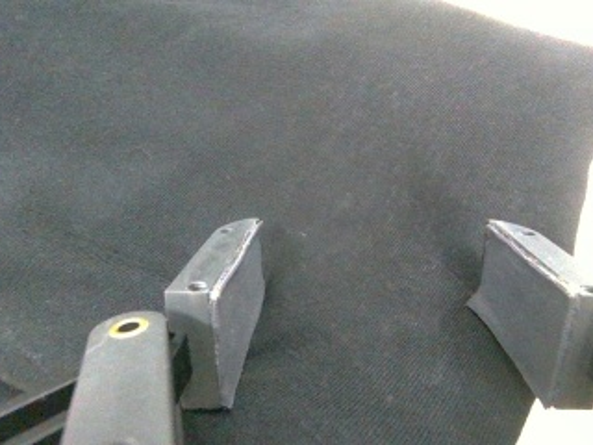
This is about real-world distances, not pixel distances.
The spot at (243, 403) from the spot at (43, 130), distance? About 149 mm
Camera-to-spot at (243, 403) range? About 92 mm
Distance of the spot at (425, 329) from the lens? About 98 mm
